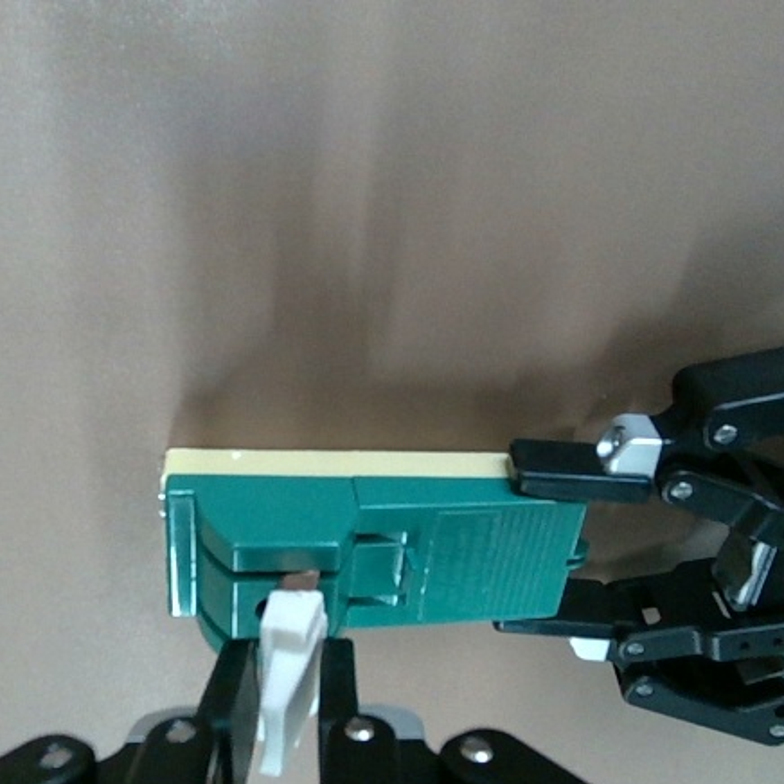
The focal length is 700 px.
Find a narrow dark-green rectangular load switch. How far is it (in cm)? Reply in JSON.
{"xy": [412, 538], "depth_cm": 18.8}
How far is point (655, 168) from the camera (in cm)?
17.7
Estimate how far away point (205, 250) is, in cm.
17.4
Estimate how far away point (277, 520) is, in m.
0.174
